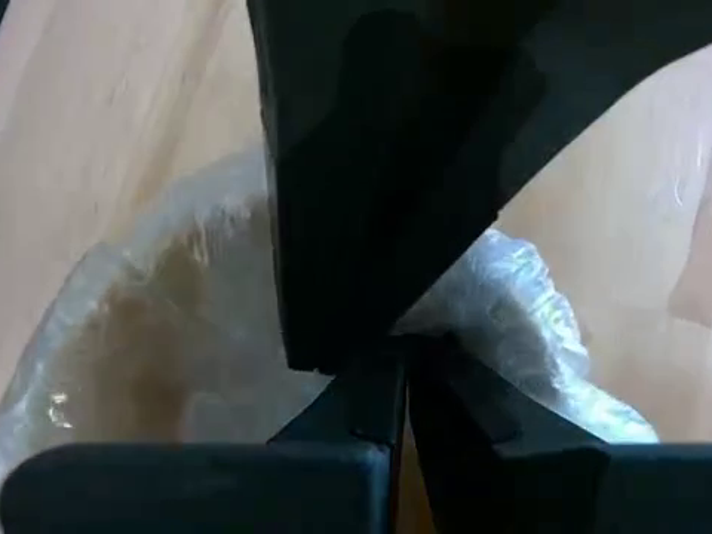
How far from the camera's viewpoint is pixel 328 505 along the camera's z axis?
0.036 meters

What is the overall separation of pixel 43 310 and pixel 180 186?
4.4 centimetres

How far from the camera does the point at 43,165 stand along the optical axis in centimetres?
11.0

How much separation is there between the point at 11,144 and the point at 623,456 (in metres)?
0.129

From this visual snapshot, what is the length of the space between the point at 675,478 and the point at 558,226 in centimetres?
8.6

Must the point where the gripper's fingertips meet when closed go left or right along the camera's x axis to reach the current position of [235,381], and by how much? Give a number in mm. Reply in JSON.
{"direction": "left", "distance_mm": 40}

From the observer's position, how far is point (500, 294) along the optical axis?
0.304 feet

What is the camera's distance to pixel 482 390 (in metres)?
0.072

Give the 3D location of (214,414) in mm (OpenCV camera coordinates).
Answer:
(-31, 32, 105)

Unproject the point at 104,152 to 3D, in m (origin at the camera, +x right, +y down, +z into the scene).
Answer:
(-0.057, -0.026, 0.110)

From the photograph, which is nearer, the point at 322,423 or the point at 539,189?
the point at 322,423

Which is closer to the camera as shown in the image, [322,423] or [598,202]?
[322,423]

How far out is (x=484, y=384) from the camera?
2.89 inches

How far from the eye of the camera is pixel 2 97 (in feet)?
0.356

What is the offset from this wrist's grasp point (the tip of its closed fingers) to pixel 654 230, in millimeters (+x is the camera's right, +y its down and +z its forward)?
(59, -28, 6)

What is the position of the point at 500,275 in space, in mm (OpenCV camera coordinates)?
(28, 2, 93)

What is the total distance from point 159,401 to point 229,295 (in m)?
0.028

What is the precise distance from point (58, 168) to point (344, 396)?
87mm

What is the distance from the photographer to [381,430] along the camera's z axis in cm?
6.0

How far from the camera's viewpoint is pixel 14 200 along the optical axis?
0.110 meters

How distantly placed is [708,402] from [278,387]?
0.109 meters

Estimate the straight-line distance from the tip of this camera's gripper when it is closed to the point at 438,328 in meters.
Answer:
0.015

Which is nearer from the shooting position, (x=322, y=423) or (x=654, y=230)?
(x=322, y=423)

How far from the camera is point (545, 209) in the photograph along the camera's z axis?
0.373 feet
